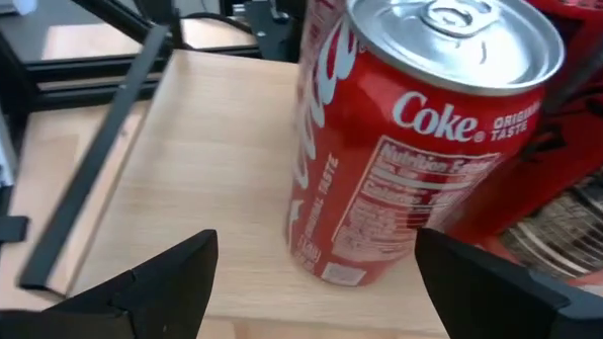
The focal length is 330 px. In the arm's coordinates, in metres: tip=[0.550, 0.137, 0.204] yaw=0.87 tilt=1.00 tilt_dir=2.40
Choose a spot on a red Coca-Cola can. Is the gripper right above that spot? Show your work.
Red Coca-Cola can: pixel (421, 100)
Where the gripper would land: (303, 296)
Gap right in the picture ≈ 0.017 m
Gap up in the picture ≈ 0.013 m
Picture right, in the arm's axes = (cos(yaw), sin(yaw)) = (cos(0.87), sin(0.87)) = (0.645, 0.764)
Picture up, in the arm's axes = (-sin(yaw), cos(yaw)) = (-0.764, 0.645)
Move = gap right * picture right + gap up * picture up = 0.017 * (0.645, 0.764) + 0.013 * (-0.764, 0.645) = (0.001, 0.021) m
New position = tip + move = (0.550, 0.137) + (0.001, 0.021) = (0.551, 0.158) m
Length of the move = sqrt(0.001^2 + 0.021^2) = 0.021 m
Lined up (within 0.02 m)? 0.021 >= 0.02, so no
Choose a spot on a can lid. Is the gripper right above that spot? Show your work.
Can lid: pixel (480, 47)
Where the gripper would land: (303, 296)
Gap right in the picture ≈ 0.031 m
Gap up in the picture ≈ 0.024 m
Picture right, in the arm's axes = (cos(yaw), sin(yaw)) = (cos(0.87), sin(0.87)) = (0.645, 0.764)
Picture up, in the arm's axes = (-sin(yaw), cos(yaw)) = (-0.764, 0.645)
Move = gap right * picture right + gap up * picture up = 0.031 * (0.645, 0.764) + 0.024 * (-0.764, 0.645) = (0.002, 0.039) m
New position = tip + move = (0.550, 0.137) + (0.002, 0.039) = (0.552, 0.176) m
Length of the move = sqrt(0.002^2 + 0.039^2) = 0.039 m
Lined up (within 0.02 m)? 0.039 >= 0.02, so no
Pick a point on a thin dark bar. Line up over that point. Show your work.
Thin dark bar: pixel (32, 281)
Where the gripper would land: (303, 296)
Gap right in the picture ≈ -0.105 m
Gap up in the picture ≈ -0.009 m, ignoring height (the point only appears above the landing spot because of the viewpoint)
Picture right, in the arm's axes = (cos(yaw), sin(yaw)) = (cos(0.87), sin(0.87)) = (0.645, 0.764)
Picture up, in the arm's axes = (-sin(yaw), cos(yaw)) = (-0.764, 0.645)
Move = gap right * picture right + gap up * picture up = -0.105 * (0.645, 0.764) + (-0.009) * (-0.764, 0.645) = (-0.061, -0.086) m
New position = tip + move = (0.550, 0.137) + (-0.061, -0.086) = (0.489, 0.051) m
Length of the move = sqrt((-0.061)^2 + (-0.086)^2) = 0.105 m
Lined up to begin with (within 0.02 m)? 0.105 >= 0.02, so no
